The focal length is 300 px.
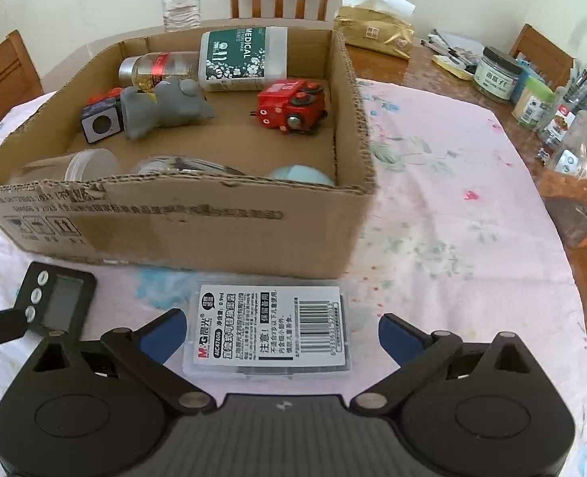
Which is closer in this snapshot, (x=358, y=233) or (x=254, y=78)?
(x=358, y=233)

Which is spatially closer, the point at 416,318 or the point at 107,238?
the point at 107,238

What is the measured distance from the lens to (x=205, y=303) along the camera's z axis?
6.04 inches

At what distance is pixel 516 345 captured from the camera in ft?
0.229

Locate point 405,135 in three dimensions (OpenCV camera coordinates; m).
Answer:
(0.110, -0.100, 0.265)

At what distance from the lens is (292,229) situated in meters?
0.129

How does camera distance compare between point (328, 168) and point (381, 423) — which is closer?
point (381, 423)

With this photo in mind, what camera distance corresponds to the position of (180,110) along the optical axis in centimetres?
20.4

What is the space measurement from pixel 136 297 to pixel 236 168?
10.7 centimetres

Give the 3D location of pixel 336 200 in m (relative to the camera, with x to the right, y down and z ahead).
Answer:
(0.016, -0.015, 0.113)

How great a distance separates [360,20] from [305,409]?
19.72 inches

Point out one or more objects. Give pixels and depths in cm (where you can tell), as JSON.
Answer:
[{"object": "red toy train", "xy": [291, 105], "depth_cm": 20.2}, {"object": "glass bottle", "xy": [157, 67]}, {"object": "clear jar", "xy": [80, 166]}, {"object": "green medical bottle", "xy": [241, 58], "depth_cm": 23.3}, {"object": "dark cube", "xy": [101, 119], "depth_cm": 19.8}, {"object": "clear case", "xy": [268, 328]}]

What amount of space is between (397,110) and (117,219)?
290 mm

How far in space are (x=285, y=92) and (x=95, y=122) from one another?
0.160 metres

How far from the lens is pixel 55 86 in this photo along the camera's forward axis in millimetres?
340

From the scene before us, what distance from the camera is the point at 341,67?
0.210 metres

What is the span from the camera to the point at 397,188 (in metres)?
0.222

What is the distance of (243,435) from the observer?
1.77 inches
